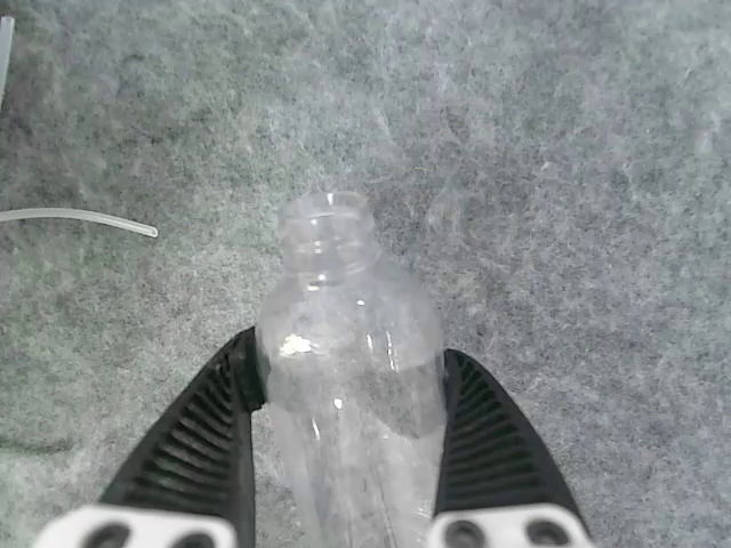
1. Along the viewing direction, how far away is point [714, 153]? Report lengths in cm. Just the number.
17.2
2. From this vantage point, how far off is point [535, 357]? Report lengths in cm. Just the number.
17.9
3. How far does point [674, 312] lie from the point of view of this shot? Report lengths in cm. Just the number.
17.7
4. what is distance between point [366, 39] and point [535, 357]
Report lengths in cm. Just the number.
12.2
